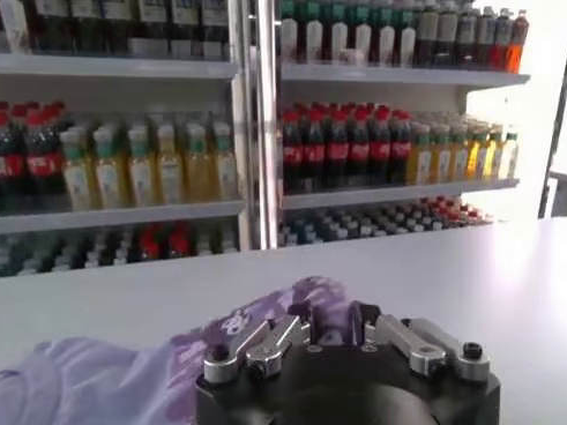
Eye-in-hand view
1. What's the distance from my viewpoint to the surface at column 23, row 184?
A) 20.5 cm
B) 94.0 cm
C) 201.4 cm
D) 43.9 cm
B
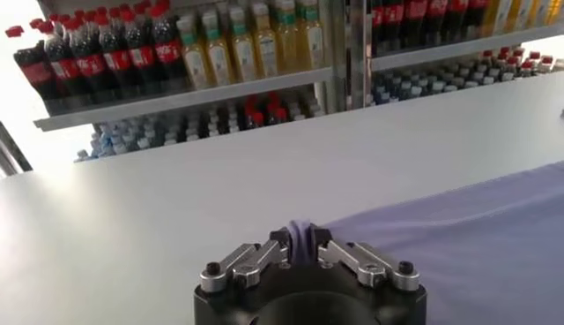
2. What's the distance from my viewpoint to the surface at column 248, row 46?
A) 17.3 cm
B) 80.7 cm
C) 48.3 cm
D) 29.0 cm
B
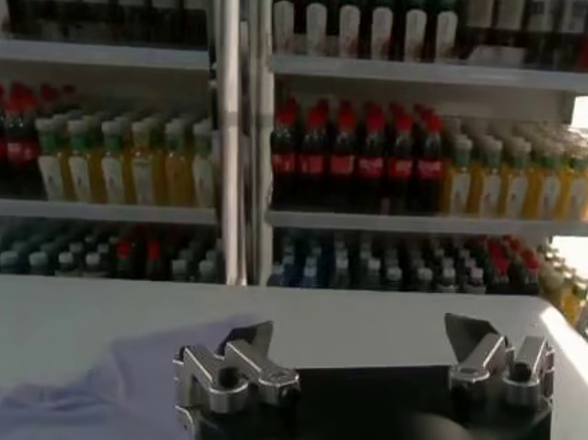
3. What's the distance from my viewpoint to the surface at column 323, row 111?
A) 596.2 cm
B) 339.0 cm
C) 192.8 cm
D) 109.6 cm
D
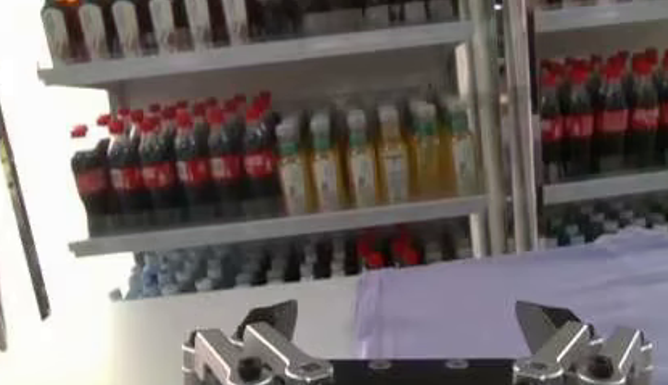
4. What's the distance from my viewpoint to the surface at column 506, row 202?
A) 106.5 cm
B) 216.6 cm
A
